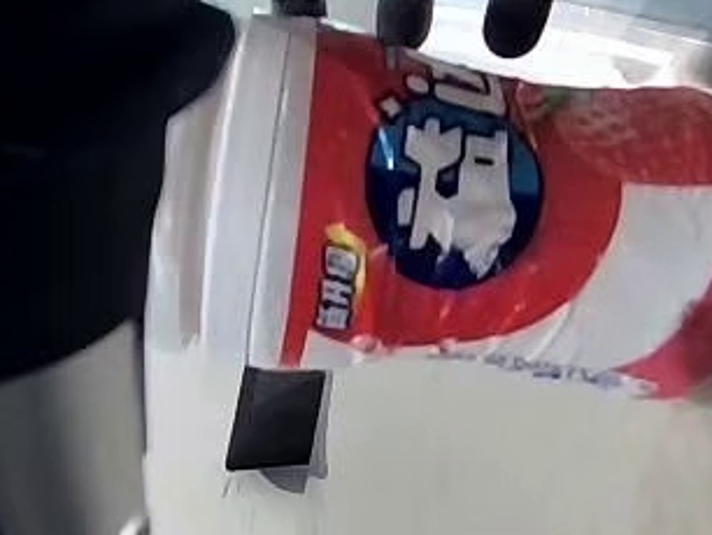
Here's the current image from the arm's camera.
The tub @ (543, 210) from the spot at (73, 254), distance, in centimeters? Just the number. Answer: 9.7
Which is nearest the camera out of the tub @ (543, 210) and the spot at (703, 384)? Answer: tub @ (543, 210)
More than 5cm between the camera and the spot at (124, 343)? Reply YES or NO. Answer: YES
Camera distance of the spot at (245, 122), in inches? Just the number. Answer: 4.7
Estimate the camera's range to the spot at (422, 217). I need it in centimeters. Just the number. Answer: 12.8
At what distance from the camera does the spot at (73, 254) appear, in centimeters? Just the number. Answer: 5.9
